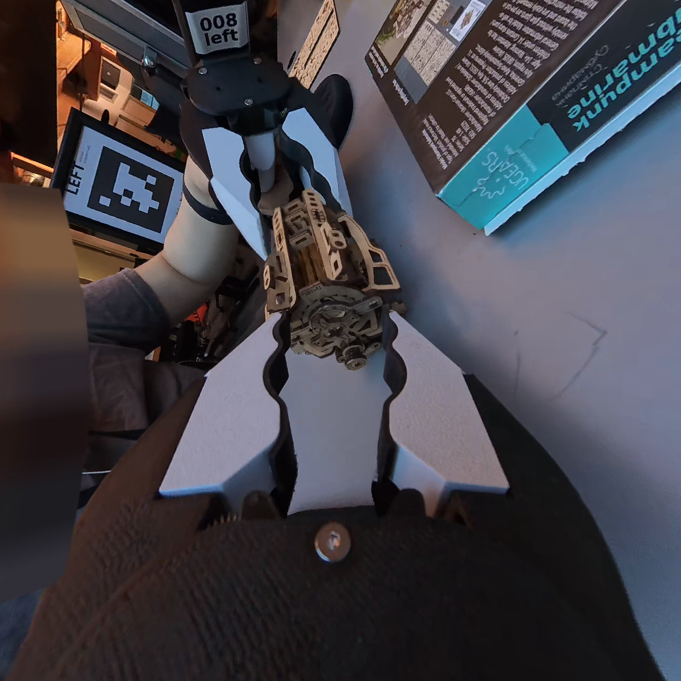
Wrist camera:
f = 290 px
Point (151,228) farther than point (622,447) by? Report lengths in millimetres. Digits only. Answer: 654
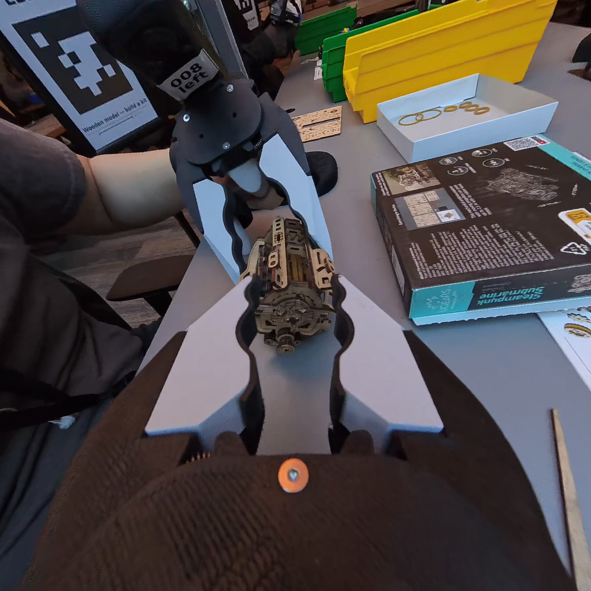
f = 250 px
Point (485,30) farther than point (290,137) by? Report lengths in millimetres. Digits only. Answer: 198
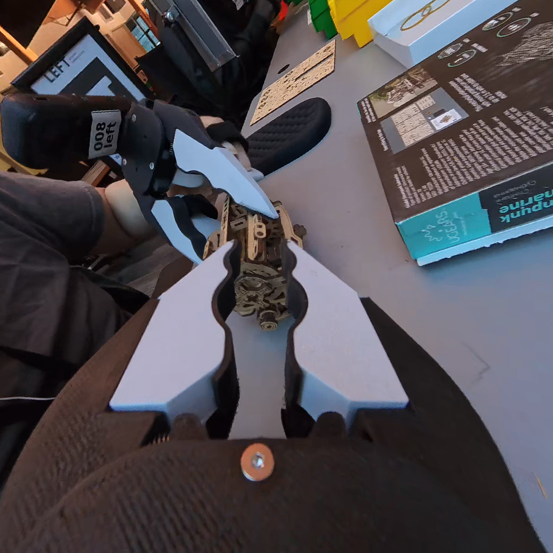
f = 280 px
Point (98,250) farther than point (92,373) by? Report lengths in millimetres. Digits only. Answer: 369
